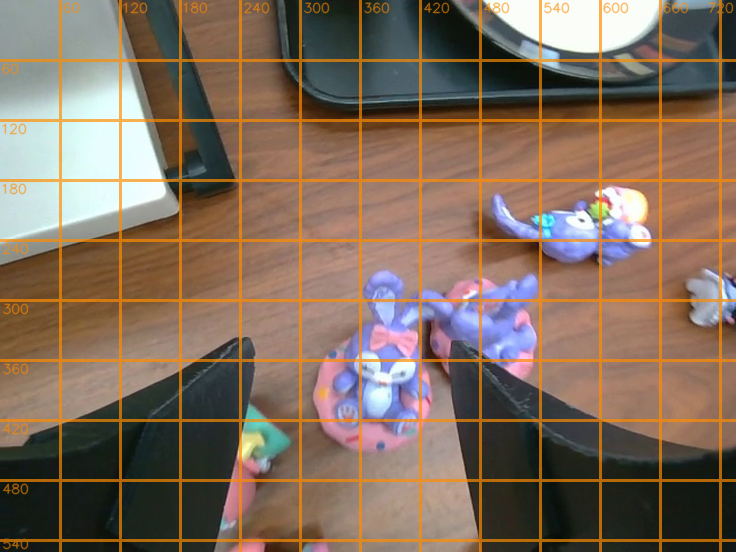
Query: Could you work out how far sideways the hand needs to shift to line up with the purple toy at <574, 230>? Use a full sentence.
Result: The side-to-side move that centers the gripper on the purple toy at <574, 230> is 120 millimetres to the right.
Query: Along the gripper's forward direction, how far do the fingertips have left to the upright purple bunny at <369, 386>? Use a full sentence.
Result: The forward distance from the fingertips along the gripper's pointing direction to the upright purple bunny at <369, 386> is 24 millimetres.
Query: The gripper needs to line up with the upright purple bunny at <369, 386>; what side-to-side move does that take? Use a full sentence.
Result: Measured left/right from the fingertips, the upright purple bunny at <369, 386> sits 6 millimetres to the right.
